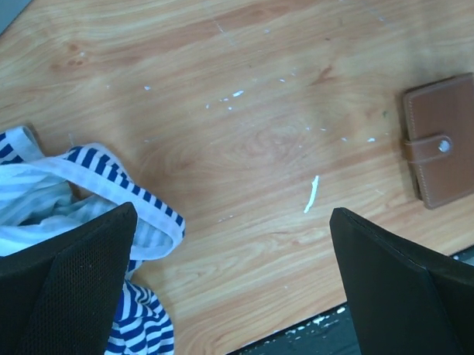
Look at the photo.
### To center the gripper on the card holder located at column 444, row 142, go left or right?
Right.

### Give me the fingertip distance to the striped cloth located at column 4, row 206.
6.2 in.

### the depth at the card holder located at column 444, row 142?
11.3 in.

